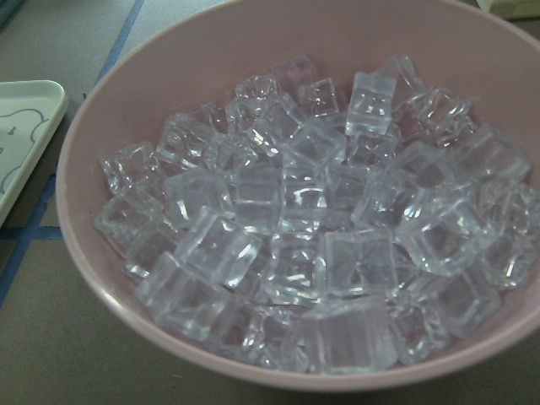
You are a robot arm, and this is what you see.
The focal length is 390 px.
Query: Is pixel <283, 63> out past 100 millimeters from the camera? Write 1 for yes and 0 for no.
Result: 1
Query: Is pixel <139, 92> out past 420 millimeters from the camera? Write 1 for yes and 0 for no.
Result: 0
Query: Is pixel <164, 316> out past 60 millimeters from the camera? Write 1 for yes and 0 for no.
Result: 1
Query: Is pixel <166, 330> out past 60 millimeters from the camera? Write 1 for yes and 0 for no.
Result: 1
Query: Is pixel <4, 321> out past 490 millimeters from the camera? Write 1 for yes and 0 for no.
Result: 0
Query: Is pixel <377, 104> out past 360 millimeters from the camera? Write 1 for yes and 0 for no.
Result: 0
